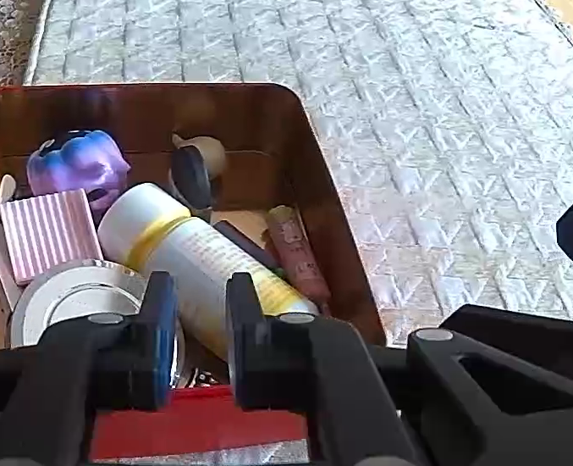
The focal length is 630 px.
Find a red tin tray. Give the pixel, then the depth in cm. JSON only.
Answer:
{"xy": [334, 216], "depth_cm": 31.4}

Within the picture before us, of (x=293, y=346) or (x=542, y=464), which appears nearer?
(x=542, y=464)

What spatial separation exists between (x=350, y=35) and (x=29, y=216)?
34.0 cm

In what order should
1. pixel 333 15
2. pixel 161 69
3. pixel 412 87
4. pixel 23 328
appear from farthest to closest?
pixel 333 15
pixel 412 87
pixel 161 69
pixel 23 328

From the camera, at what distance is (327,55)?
19.54 inches

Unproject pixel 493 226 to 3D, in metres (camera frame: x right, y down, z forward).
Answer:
(0.137, -0.001, 0.405)

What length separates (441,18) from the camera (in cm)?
57.4

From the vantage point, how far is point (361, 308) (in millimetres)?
286

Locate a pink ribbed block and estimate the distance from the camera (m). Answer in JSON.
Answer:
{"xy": [46, 233], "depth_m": 0.281}

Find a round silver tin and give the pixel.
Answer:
[72, 301]

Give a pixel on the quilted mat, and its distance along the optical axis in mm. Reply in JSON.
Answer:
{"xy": [419, 97], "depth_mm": 481}

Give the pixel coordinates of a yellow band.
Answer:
[156, 236]

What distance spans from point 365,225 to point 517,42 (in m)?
0.316

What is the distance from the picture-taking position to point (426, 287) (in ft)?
1.191

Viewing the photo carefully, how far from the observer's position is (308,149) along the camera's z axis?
34.1 centimetres

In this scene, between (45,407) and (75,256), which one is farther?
(75,256)

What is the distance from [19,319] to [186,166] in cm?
11.6

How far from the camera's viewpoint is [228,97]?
0.353 metres

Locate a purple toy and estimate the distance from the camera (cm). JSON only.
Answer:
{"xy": [76, 161], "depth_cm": 29.8}

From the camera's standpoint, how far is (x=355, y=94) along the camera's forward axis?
468 millimetres

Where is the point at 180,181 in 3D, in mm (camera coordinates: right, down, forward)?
(-53, -26, 317)

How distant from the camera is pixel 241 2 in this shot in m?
0.523

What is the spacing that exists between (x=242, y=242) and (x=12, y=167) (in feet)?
0.472
